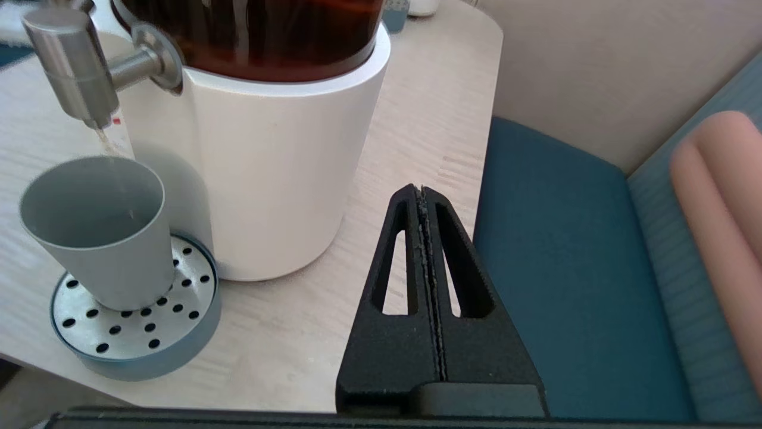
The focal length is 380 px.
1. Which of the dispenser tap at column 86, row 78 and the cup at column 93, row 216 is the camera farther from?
the cup
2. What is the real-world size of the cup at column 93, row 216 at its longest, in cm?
11.4cm
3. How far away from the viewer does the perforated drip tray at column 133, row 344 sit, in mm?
289mm
